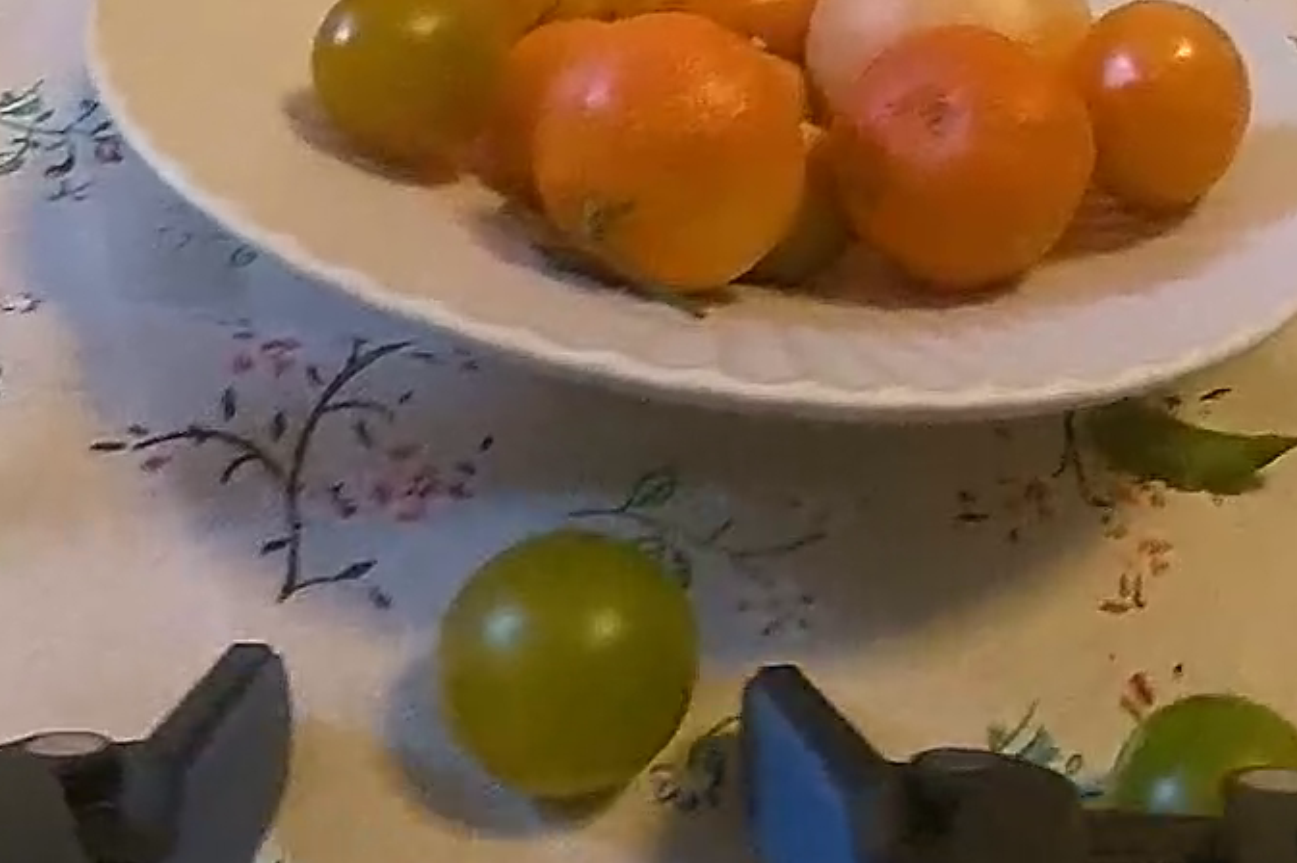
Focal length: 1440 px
Query: Suppose the frame were flipped horizontally; would the green fruit located at 573,636 then be rightward of the green leaf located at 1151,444?
(A) yes
(B) no
Result: (A) yes
Query: After mirroring the image horizontally, which of the two has the larger x coordinate, the green fruit located at 573,636 or the green leaf?
(A) the green leaf
(B) the green fruit
Result: (B) the green fruit
